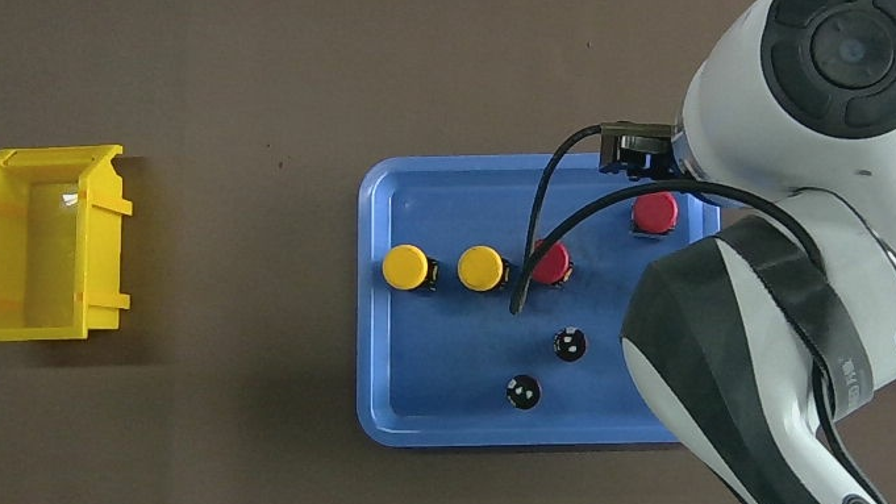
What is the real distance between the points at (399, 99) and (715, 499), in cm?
48.4
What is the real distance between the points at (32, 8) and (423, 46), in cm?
38.4
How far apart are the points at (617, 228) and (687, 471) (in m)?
0.24
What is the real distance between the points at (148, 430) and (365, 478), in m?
0.20
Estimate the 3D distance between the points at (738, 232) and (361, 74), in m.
0.58
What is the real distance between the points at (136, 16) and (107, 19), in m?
0.03
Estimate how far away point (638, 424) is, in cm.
81.6
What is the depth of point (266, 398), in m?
0.84
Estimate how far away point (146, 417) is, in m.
0.84
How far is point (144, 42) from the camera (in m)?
0.88
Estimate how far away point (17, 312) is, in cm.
84.2
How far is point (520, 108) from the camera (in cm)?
87.7
